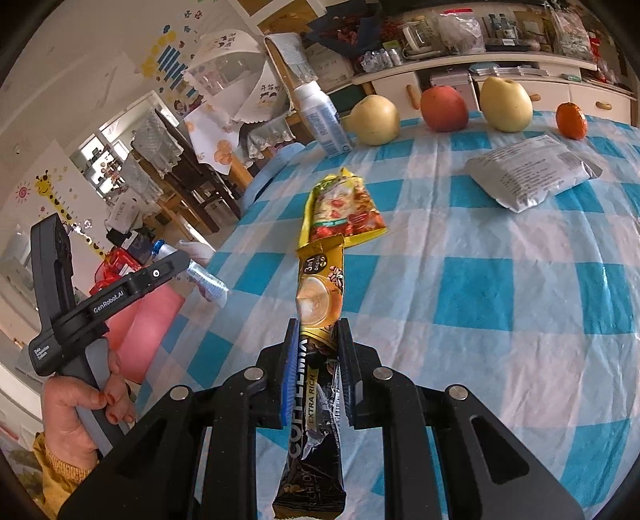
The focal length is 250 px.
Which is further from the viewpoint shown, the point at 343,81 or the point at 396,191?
the point at 343,81

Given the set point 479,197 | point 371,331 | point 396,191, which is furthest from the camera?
point 396,191

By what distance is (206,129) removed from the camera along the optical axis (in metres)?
1.08

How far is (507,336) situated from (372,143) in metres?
0.33

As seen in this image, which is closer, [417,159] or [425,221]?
[425,221]

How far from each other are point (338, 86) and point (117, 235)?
9.882 feet

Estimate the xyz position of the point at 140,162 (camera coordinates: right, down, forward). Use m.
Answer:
(-1.194, -0.674, 1.188)

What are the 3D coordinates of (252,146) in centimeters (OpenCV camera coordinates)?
(-44.1, -74.4, 138.2)

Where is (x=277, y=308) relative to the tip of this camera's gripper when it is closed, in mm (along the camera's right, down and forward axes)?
(-42, 4, 93)

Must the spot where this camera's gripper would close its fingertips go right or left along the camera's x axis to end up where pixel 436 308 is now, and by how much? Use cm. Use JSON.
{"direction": "right", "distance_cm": 7.5}

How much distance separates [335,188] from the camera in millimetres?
238

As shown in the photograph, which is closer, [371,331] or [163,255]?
[371,331]

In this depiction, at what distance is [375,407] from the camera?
0.207 feet

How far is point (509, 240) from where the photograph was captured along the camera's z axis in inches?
5.84

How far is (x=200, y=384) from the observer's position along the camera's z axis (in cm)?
20.3

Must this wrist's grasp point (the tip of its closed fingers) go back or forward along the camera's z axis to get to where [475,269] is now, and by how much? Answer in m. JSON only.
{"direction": "forward", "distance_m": 0.023}

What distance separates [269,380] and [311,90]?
388 mm

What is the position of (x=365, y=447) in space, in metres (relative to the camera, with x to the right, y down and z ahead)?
(0.025, 0.106, 0.114)

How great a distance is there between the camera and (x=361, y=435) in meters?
0.12

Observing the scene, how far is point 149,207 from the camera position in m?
2.73

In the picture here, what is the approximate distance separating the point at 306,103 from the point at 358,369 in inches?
14.97

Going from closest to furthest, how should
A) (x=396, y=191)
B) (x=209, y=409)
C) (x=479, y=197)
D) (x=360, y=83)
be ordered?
(x=209, y=409), (x=479, y=197), (x=396, y=191), (x=360, y=83)

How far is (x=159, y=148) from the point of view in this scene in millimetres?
1051

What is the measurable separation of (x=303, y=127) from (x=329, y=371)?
149.6 centimetres

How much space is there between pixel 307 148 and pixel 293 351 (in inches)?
19.24

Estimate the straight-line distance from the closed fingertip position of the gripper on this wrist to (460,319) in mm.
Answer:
88

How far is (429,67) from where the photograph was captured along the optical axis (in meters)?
0.82
